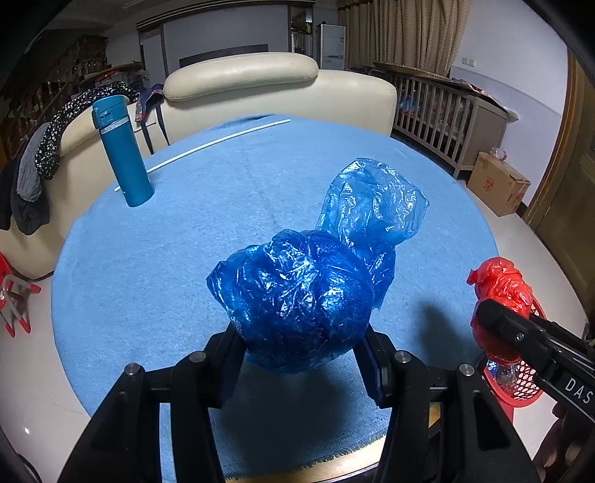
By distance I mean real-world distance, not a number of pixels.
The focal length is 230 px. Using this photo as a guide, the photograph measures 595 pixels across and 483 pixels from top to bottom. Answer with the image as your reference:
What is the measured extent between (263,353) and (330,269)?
0.144 ft

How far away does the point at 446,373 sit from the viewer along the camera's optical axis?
66 mm

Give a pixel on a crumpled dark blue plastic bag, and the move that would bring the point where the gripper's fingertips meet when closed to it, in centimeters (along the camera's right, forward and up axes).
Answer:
[298,297], offset (0.1, -4.7, 1.9)

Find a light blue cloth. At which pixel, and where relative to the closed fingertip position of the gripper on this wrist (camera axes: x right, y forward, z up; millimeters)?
(186, 242), offset (-142, 140, 51)

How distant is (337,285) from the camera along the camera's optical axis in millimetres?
86

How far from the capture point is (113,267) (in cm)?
24.1

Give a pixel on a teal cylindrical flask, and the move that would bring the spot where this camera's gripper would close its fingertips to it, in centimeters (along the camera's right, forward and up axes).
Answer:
[121, 149], offset (-25.9, 10.6, 19.1)

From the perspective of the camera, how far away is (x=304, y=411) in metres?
0.145

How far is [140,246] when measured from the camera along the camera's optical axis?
0.268 meters

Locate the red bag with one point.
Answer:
(500, 294)

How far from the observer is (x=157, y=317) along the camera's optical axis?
0.197 meters

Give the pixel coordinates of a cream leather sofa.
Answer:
(260, 89)

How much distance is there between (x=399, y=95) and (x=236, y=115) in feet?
7.089

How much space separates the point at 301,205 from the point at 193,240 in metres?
0.154

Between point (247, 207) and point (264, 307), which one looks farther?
point (247, 207)

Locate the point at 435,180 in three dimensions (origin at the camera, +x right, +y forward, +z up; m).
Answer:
(0.280, 0.384, 0.150)

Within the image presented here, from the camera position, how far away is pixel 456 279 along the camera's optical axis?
223mm

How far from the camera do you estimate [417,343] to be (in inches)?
6.99

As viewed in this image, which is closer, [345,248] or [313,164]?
[345,248]

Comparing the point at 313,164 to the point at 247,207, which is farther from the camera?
the point at 313,164

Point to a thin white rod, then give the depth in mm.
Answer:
(208, 145), 511 mm

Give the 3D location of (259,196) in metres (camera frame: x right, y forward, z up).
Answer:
(-0.056, 0.333, 0.087)

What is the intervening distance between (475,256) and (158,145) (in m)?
0.859
